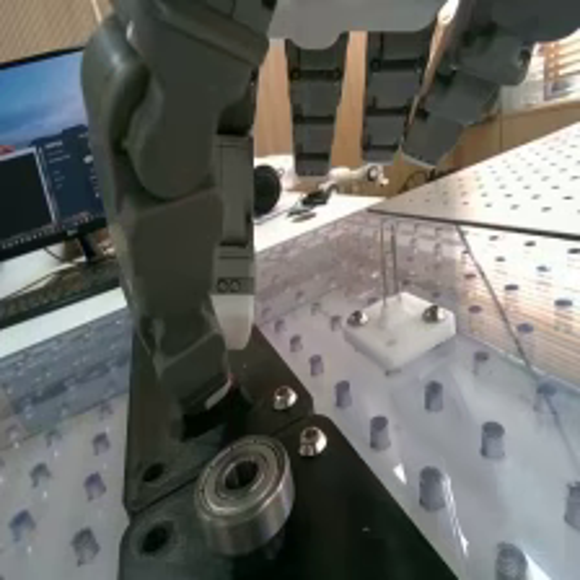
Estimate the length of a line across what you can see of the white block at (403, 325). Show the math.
Actual size ≈ 3.8 cm
Opposite edges: (362, 350), (437, 305)
Size in pixels = √((437 - 362)² + (350 - 305)²) = 87 px
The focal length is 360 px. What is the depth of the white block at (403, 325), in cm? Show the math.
Depth = focal length · actual size / size in pixels = 360 · 3.8 / 87 = 15.7 cm
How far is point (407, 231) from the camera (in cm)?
30.0
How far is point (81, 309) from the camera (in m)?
0.651
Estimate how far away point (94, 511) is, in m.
0.127
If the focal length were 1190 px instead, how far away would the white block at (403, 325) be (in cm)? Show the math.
Depth = focal length · actual size / size in pixels = 1190 · 3.8 / 87 = 52.0 cm
